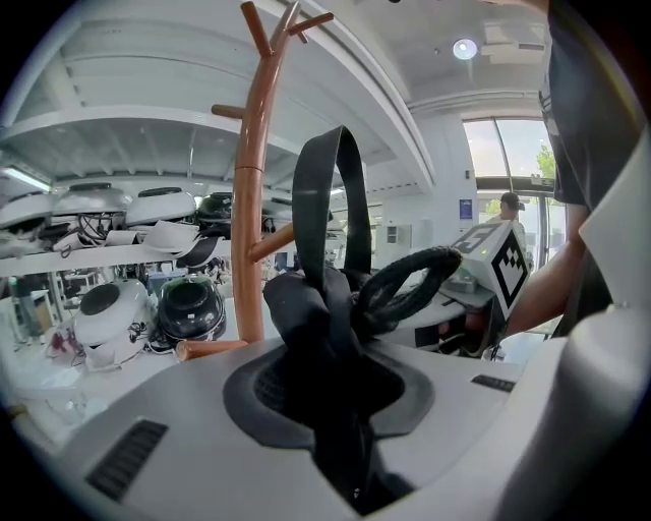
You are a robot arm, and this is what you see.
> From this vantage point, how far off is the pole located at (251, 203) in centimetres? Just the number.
15
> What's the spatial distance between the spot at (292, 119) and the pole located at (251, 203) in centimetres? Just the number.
214
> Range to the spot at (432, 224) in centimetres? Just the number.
335
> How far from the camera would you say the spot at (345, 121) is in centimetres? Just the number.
153
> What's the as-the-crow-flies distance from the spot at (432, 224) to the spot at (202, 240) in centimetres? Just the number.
430
